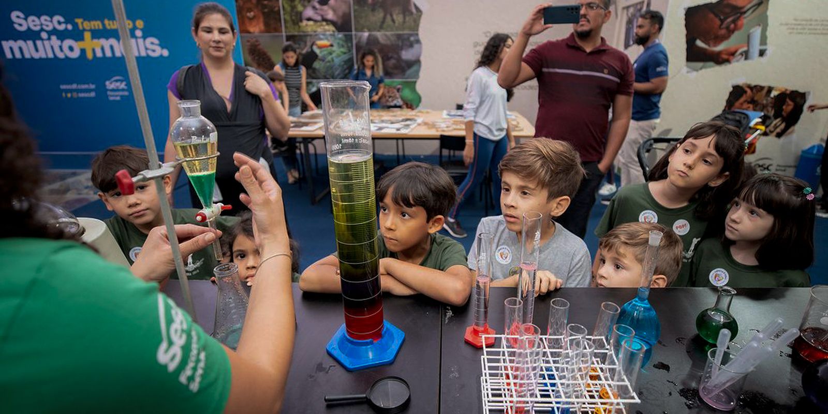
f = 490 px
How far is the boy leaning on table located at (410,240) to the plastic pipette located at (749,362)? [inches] 25.4 in
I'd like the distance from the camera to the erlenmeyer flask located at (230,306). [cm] 75.4 cm
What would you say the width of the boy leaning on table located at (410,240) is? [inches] 13.8 in
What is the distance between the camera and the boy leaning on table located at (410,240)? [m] 1.092 m
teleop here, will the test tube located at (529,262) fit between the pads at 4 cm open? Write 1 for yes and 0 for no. 1
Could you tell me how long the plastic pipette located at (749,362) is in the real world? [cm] 14.2 cm
